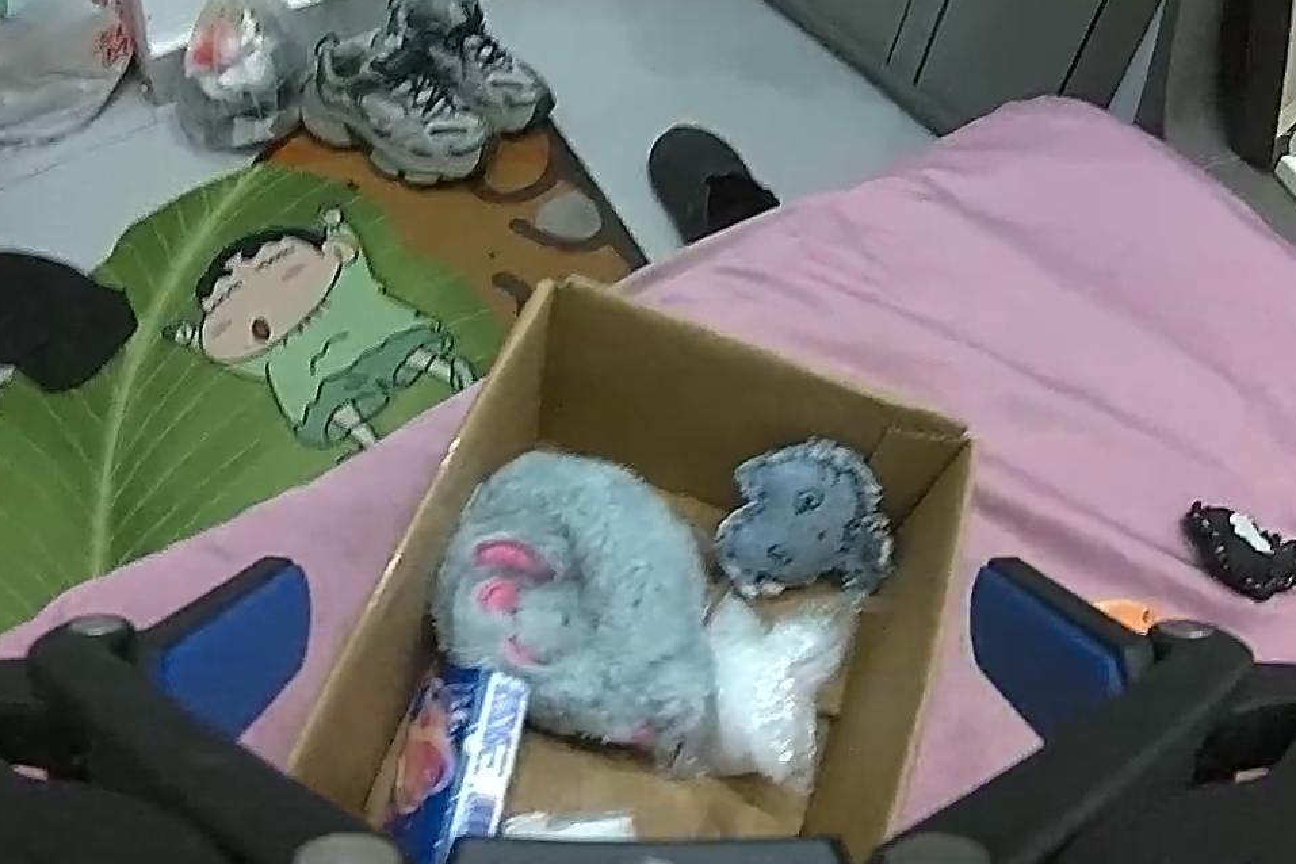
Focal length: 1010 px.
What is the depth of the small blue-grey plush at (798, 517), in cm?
34.7
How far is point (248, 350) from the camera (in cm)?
93.3
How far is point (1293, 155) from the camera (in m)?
0.679
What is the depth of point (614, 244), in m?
1.101
